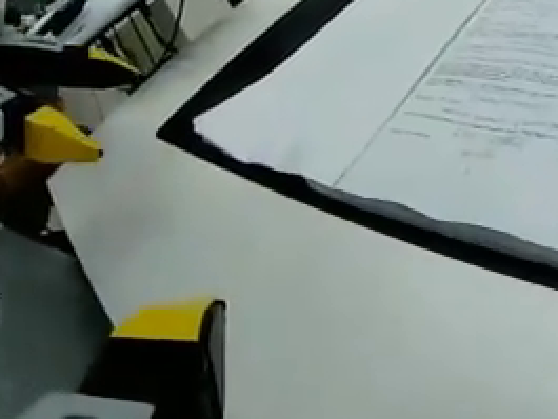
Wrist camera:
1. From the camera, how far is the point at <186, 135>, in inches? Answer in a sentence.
That's 17.5 inches.
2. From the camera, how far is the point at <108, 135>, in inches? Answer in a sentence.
That's 22.5 inches.
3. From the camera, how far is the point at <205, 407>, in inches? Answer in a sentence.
That's 3.3 inches.
